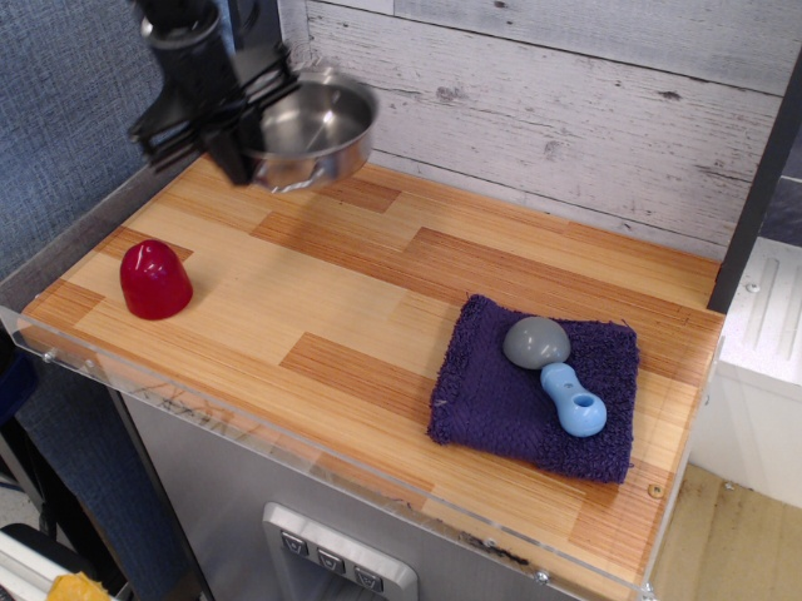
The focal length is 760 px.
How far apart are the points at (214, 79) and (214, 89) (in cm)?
0.6
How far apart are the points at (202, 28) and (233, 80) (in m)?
0.041
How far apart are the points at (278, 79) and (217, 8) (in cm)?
6.7
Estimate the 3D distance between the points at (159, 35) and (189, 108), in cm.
4.5
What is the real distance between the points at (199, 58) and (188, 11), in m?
0.028
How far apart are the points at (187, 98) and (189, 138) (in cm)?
2.2
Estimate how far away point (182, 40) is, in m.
0.377
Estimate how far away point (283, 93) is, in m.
0.452
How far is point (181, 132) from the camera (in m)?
0.434
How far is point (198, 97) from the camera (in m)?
0.409
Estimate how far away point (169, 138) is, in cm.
43.3
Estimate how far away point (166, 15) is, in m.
0.372
